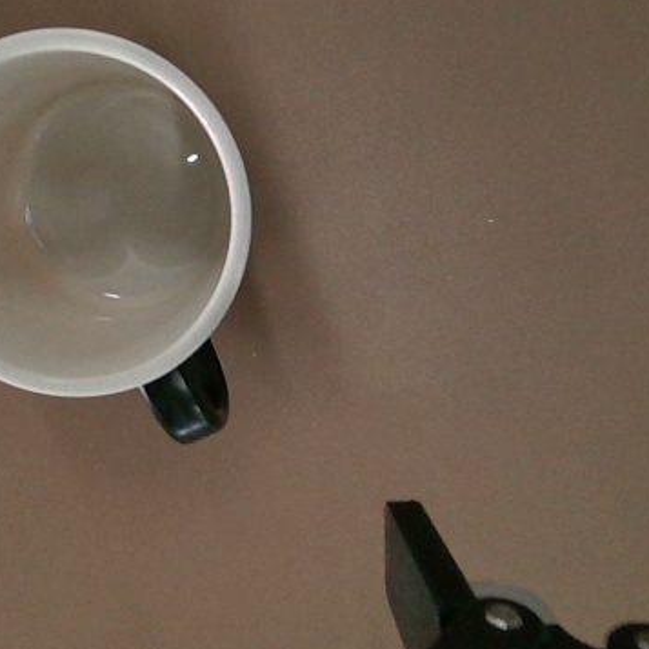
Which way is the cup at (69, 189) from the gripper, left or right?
left
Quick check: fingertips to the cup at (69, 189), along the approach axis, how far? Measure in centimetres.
11.1
